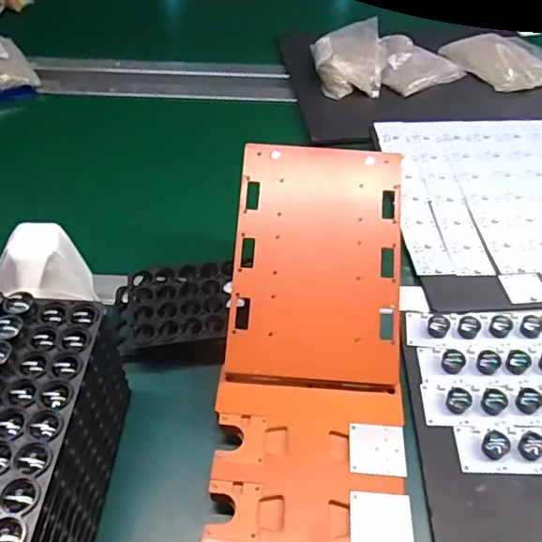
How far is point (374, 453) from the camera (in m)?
0.463
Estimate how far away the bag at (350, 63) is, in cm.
93.4
